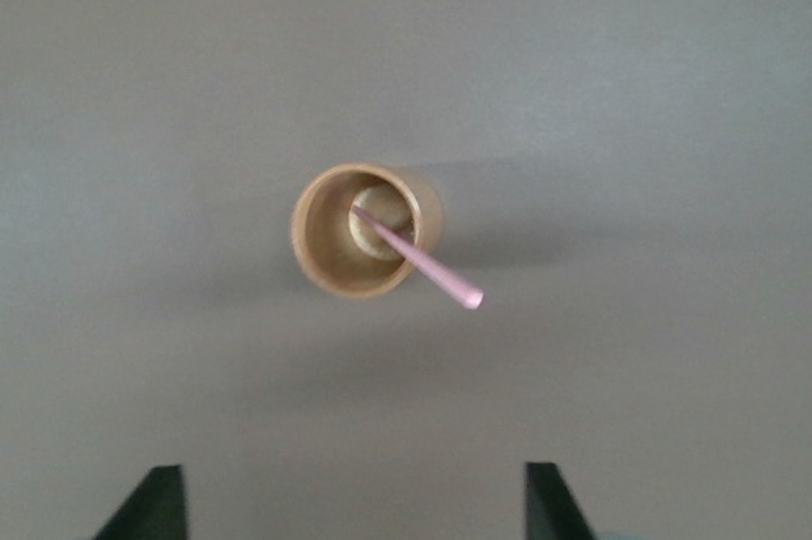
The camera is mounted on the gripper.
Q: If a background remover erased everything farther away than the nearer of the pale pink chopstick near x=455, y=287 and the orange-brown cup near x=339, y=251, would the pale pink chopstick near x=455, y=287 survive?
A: yes
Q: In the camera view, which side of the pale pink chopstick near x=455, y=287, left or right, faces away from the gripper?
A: right
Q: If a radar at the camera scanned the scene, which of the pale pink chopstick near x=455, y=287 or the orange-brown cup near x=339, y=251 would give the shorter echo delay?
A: the pale pink chopstick
